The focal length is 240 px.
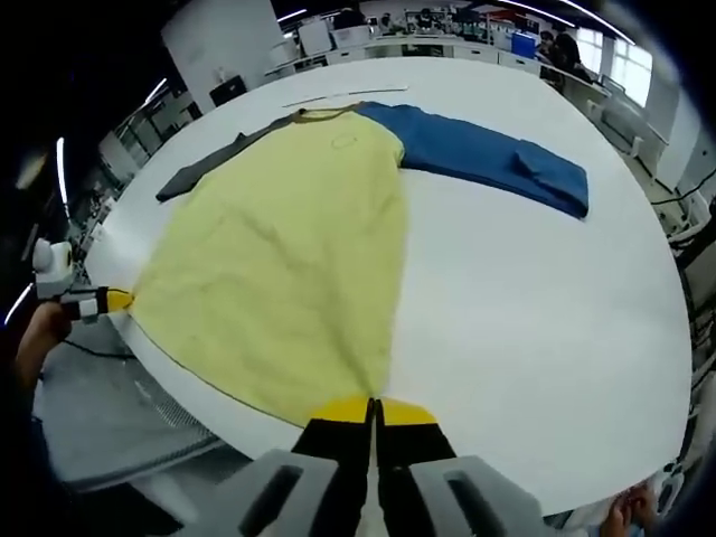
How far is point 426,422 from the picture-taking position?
83mm

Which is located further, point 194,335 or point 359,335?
point 194,335

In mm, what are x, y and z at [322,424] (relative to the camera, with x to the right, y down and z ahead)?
(-19, 54, 82)

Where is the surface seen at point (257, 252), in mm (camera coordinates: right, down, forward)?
(-96, -31, 185)

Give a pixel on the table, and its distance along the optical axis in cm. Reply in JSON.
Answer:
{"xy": [537, 336], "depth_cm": 12.0}

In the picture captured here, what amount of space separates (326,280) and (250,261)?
0.079m

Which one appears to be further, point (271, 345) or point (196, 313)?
point (196, 313)

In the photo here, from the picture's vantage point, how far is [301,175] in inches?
8.86

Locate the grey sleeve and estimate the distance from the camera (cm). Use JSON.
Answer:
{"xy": [190, 177], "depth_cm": 33.1}

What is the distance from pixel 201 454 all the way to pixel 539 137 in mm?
526

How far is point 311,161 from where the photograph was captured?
234 mm

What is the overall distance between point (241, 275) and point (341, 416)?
5.71 inches

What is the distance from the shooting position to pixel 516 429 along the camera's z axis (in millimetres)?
99

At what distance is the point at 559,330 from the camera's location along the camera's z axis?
118 millimetres

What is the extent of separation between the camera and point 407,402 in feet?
0.393

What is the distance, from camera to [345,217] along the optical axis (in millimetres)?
183

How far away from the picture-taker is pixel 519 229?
0.514ft

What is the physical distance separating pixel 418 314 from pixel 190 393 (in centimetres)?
19.7

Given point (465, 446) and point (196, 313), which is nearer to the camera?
point (465, 446)
